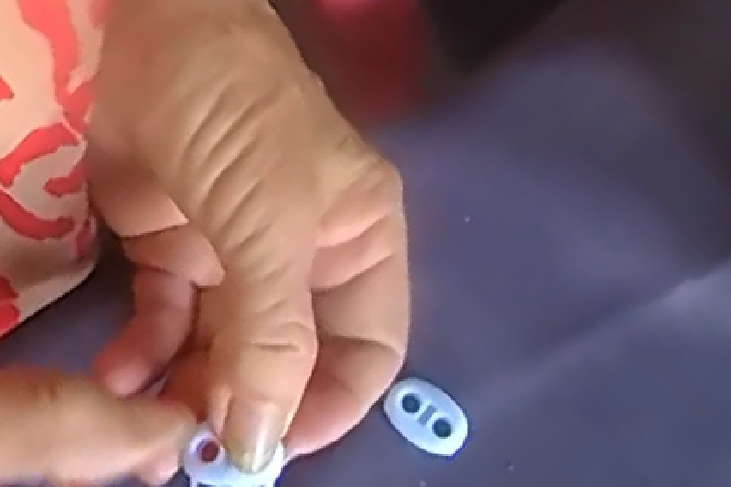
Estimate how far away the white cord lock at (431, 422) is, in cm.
26.1
